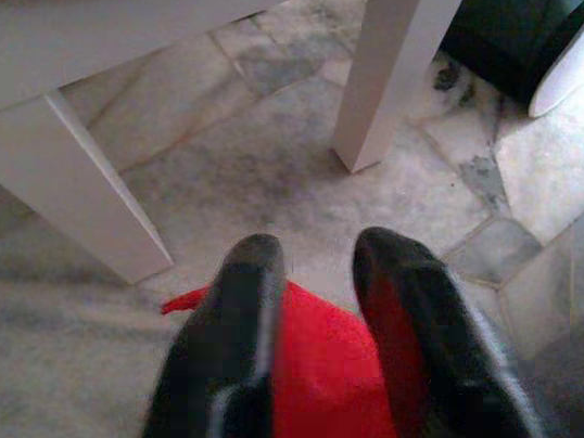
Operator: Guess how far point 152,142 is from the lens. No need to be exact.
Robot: That's 66 cm.
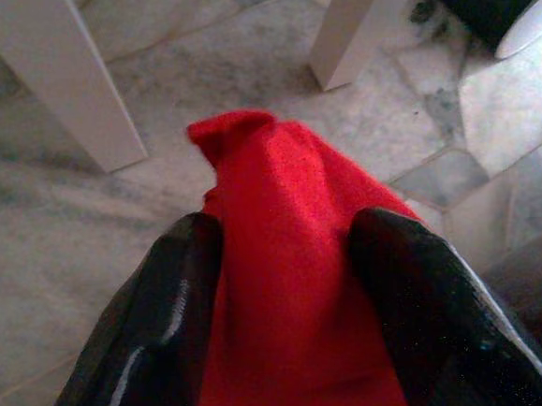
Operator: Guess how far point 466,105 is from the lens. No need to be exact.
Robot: That's 65 cm.
